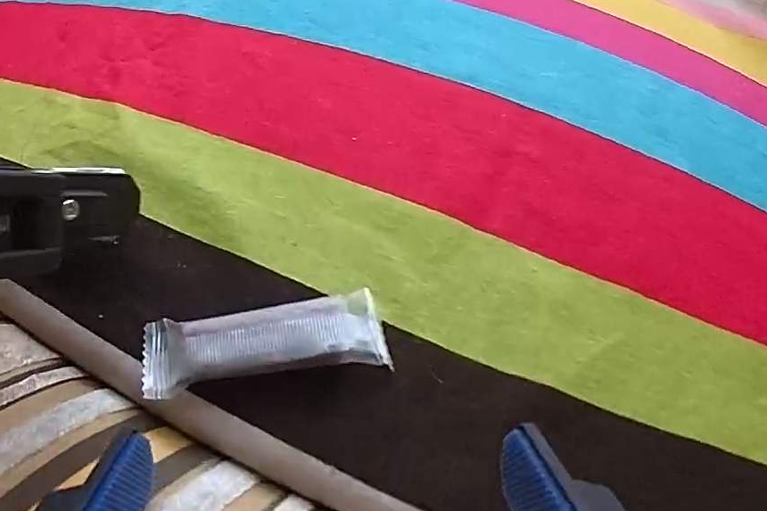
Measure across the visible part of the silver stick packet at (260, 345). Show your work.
Actual span: about 7.0 cm
Endpoints: (141, 362), (382, 328)
Apparent span = sqrt((382 - 141)^2 + (362 - 328)^2) = 243 px
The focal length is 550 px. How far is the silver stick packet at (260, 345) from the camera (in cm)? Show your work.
Distance from the camera = focal length * actual span / apparent span = 550 * 7.0 / 243 = 15.8 cm
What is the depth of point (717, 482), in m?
0.130
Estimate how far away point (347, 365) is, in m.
0.155
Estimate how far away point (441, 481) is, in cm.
13.8
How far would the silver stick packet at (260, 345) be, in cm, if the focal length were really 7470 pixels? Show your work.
Distance from the camera = focal length * actual span / apparent span = 7470 * 7.0 / 243 = 215.2 cm
